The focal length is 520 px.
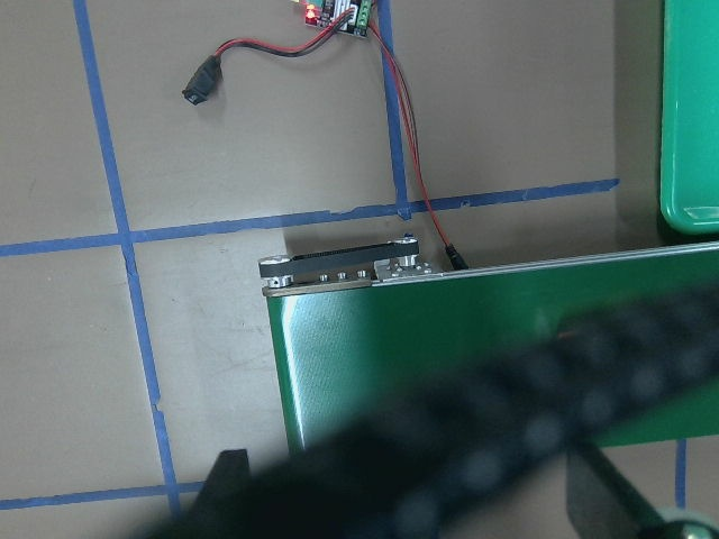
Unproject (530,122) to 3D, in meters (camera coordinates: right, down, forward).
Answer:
(0.140, -0.124, 0.433)

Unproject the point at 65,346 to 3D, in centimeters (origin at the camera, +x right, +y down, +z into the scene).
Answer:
(-26.4, 6.6, 46.2)

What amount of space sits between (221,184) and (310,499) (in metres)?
0.379

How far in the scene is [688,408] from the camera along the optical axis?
403 millimetres

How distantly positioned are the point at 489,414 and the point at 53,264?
45.2 centimetres

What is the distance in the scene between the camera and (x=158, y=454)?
1.581 ft

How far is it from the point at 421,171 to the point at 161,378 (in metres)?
0.295

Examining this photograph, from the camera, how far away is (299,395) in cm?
39.6

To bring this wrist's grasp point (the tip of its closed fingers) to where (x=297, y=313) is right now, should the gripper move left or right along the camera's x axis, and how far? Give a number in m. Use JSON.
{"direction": "left", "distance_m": 0.061}

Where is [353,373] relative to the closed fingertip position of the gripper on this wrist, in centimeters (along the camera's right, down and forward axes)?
(-1.9, 1.9, 23.3)

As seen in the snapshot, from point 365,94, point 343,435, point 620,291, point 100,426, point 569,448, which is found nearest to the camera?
point 343,435

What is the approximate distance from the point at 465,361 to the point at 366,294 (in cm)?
9.0

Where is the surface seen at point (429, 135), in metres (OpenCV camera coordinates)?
(0.056, -0.114, 0.433)

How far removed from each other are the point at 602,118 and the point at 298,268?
0.923ft

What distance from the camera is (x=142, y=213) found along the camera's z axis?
0.442m

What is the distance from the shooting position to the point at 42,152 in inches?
17.01

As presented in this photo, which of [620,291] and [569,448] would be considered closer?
[569,448]

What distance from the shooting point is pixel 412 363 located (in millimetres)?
392

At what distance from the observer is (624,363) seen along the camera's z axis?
126 mm

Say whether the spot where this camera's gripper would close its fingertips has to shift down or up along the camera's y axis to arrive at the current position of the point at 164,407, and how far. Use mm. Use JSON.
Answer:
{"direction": "down", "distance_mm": 66}

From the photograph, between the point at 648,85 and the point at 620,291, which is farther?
the point at 648,85

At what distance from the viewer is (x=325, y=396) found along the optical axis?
1.300ft

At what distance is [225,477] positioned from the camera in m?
0.129

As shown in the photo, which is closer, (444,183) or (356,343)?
(356,343)

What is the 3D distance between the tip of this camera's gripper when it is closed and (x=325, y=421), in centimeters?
24.9

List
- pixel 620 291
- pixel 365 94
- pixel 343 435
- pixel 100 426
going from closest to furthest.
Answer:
1. pixel 343 435
2. pixel 620 291
3. pixel 365 94
4. pixel 100 426

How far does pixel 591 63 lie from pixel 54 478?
1.975 feet
